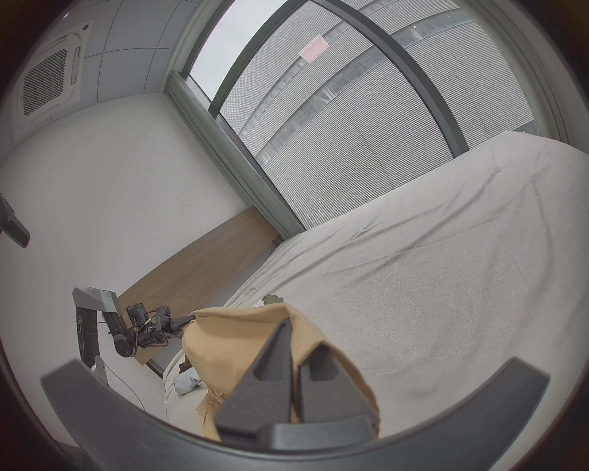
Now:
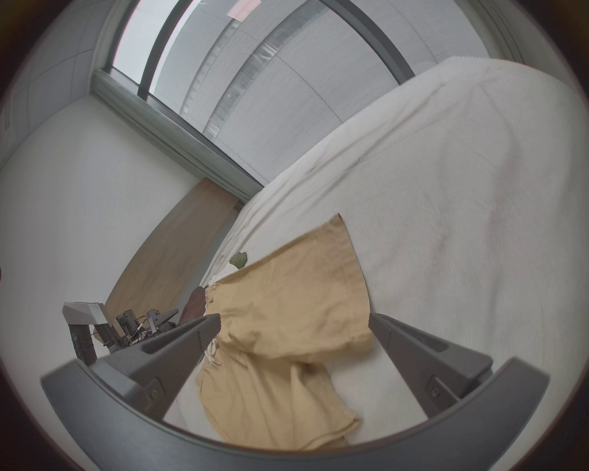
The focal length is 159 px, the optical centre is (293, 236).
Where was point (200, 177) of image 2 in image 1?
[248, 204]
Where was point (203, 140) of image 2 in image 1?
[259, 172]
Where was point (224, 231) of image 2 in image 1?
[258, 261]
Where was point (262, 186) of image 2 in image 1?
[304, 228]
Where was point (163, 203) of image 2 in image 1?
[209, 218]
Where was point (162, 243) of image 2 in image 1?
[198, 256]
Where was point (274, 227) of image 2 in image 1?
[317, 284]
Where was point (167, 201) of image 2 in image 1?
[213, 218]
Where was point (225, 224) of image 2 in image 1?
[260, 254]
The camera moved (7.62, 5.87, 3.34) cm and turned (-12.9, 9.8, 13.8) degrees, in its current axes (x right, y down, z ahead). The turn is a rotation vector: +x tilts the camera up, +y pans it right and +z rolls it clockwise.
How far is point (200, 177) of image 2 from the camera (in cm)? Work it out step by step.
Same point in image 1: (248, 204)
Lens distortion: too large to triangulate
Depth by eye ~ 131.4 cm
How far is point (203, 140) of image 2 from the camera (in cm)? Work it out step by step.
Same point in image 1: (259, 172)
Lens distortion: too large to triangulate
Depth by eye ~ 114.0 cm
